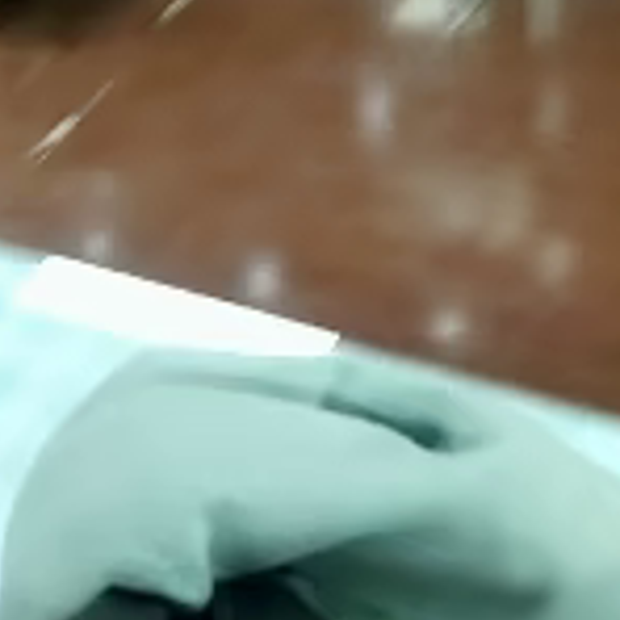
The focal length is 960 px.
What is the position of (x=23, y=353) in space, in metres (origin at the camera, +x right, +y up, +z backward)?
(-0.268, -0.040, -0.874)

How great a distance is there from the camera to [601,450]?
0.740 metres

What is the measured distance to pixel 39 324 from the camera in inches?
35.34

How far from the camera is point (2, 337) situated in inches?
35.14

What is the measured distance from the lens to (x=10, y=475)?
2.569 feet

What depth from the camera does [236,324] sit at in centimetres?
86.5

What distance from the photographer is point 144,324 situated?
880mm

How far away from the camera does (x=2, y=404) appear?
83.7 cm

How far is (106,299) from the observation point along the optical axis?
90.8cm

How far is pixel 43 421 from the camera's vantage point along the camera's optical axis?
0.817 m
